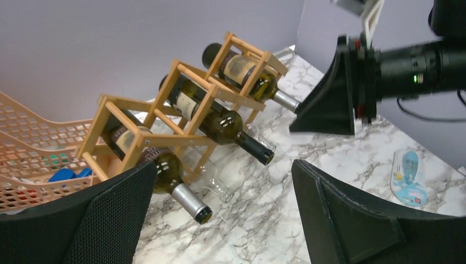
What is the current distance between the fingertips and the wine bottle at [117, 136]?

Approx. 33.9 cm

